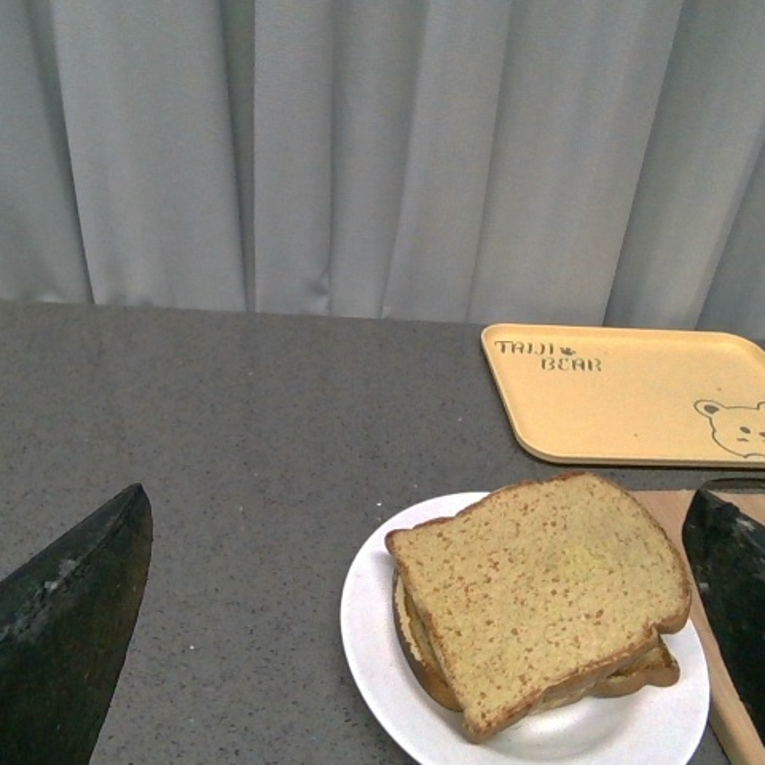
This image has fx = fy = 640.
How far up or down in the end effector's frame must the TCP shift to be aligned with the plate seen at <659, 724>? down 9 inches
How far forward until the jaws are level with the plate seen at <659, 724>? approximately 4 inches
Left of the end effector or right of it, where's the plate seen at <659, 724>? right
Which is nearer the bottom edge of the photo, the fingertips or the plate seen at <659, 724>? the plate seen at <659, 724>
